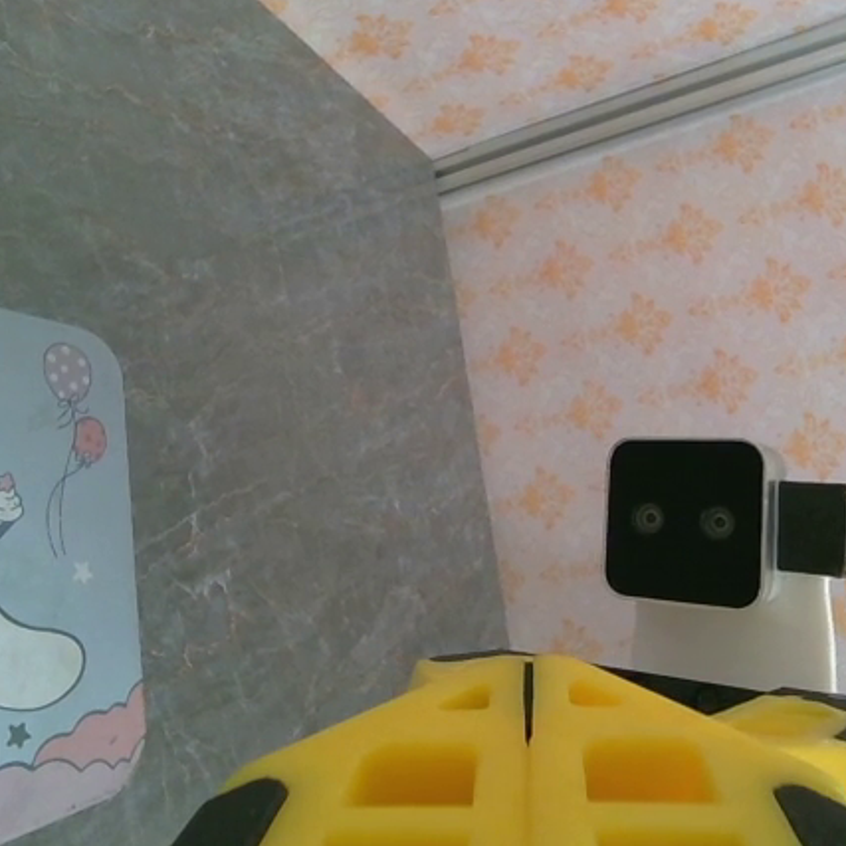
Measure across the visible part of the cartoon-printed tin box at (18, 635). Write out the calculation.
Real span: about 12.7 cm
Edge pixels: (18, 316), (18, 835)
Span in the image = 835 - 316 = 519 px
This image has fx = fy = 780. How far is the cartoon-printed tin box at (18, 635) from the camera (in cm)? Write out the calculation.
Distance = focal length * real span / span in the image = 780 * 12.7 / 519 = 19.1 cm
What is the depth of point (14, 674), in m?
0.18
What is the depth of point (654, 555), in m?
0.19
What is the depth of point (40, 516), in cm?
19.9
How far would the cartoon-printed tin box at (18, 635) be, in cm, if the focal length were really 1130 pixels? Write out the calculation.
Distance = focal length * real span / span in the image = 1130 * 12.7 / 519 = 27.7 cm
